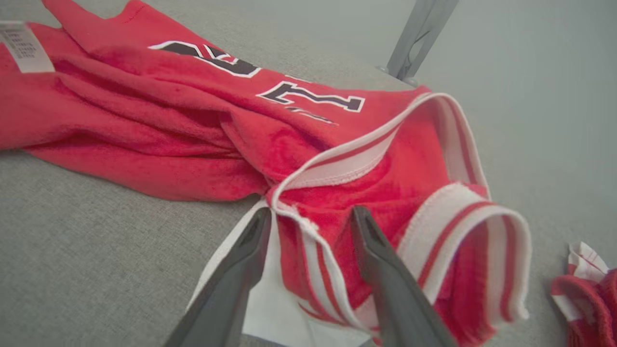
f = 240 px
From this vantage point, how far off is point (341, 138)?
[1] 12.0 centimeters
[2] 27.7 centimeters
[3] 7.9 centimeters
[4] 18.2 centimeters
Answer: [1] 12.0 centimeters
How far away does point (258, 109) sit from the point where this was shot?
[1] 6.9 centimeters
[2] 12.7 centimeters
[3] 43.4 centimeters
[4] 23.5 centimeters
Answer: [2] 12.7 centimeters
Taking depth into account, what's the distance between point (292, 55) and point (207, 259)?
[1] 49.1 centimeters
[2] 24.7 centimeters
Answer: [2] 24.7 centimeters
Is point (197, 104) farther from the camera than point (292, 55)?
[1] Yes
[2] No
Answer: [2] No
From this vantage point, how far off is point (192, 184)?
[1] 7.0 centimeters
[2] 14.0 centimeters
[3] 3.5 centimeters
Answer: [2] 14.0 centimeters
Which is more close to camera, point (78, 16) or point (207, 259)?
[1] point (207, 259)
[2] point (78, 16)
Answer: [1] point (207, 259)
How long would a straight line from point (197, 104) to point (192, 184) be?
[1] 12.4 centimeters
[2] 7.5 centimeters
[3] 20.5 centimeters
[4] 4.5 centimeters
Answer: [4] 4.5 centimeters
